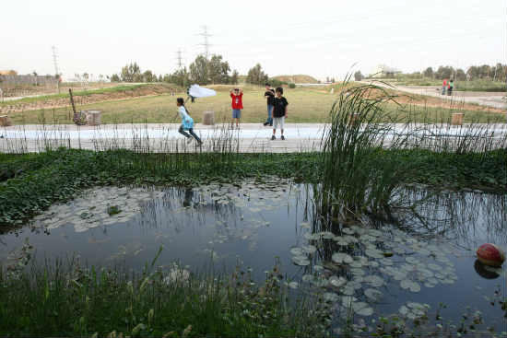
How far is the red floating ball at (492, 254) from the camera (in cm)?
240.6
